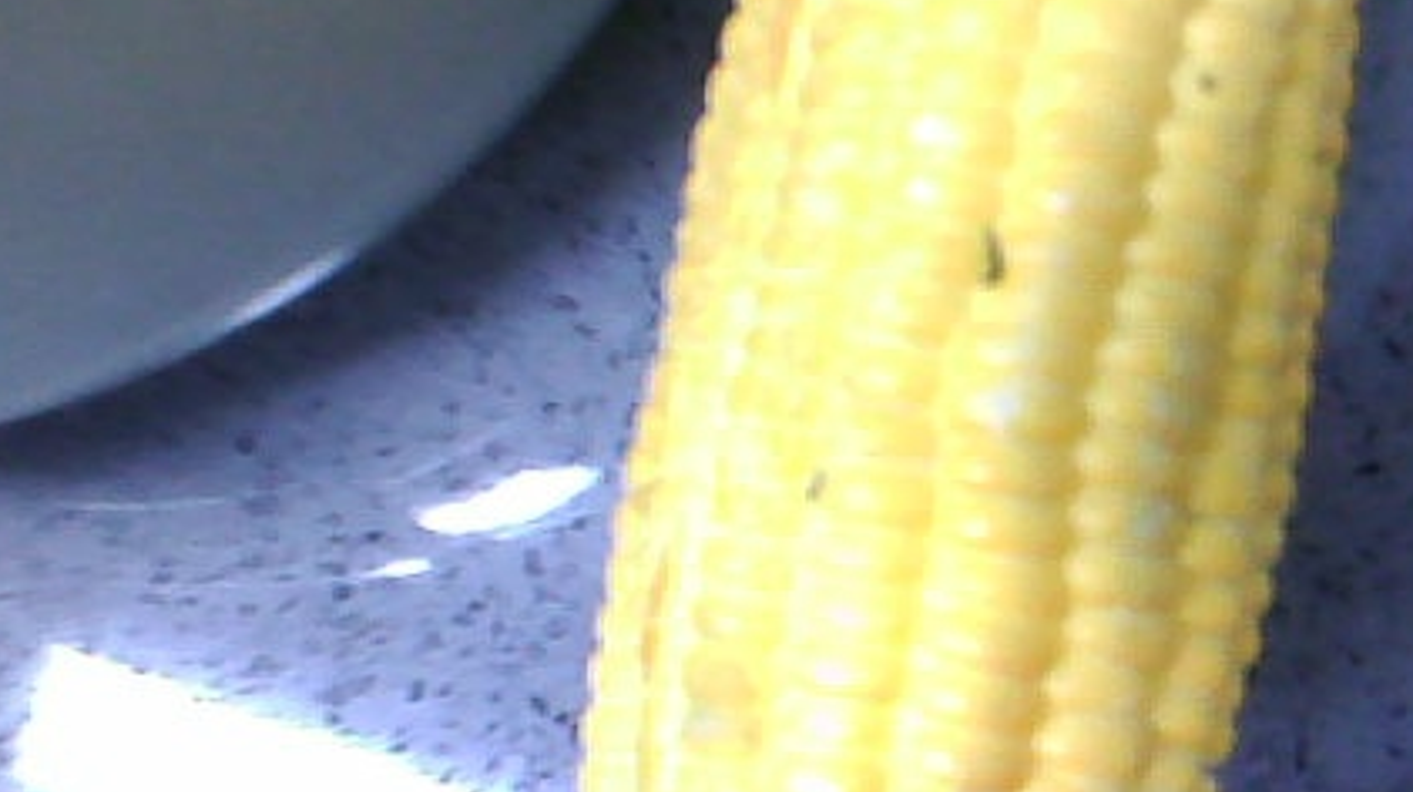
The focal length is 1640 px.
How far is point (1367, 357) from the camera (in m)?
0.188
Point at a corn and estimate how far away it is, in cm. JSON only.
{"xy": [954, 525], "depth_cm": 9.8}
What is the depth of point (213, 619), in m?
0.207
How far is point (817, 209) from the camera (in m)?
0.102
